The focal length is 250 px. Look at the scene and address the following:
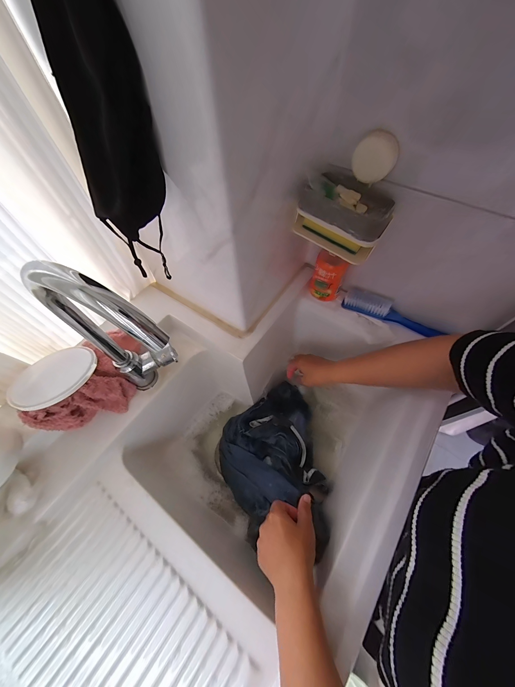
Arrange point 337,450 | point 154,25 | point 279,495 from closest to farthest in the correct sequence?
point 154,25 < point 279,495 < point 337,450

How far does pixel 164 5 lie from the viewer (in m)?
0.171

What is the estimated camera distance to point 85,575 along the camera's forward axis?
1.118 feet

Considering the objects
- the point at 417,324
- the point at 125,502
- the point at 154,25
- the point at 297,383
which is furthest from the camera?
the point at 297,383

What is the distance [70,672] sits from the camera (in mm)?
291

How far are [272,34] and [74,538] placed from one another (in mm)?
695

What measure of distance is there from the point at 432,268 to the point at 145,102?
0.443m

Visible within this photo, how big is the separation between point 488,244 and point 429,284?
0.097m

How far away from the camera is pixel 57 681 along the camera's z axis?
287 mm

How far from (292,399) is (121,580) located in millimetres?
423

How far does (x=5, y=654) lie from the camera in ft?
1.010

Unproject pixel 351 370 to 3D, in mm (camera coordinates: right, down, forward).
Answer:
(168, 48, 444)

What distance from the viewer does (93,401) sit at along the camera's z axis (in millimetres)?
415

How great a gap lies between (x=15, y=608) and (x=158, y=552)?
0.184 metres

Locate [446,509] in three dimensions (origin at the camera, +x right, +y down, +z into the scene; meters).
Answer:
(0.183, 0.160, 0.239)

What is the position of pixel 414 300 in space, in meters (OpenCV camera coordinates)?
(0.293, -0.081, 0.463)

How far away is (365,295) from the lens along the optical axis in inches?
19.50

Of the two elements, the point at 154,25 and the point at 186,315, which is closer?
the point at 154,25

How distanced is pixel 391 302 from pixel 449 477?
0.322 meters

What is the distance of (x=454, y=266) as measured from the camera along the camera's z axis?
0.389 m

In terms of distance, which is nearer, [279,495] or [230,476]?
[279,495]

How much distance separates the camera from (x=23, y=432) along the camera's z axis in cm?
39.7

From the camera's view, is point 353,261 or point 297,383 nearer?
point 353,261
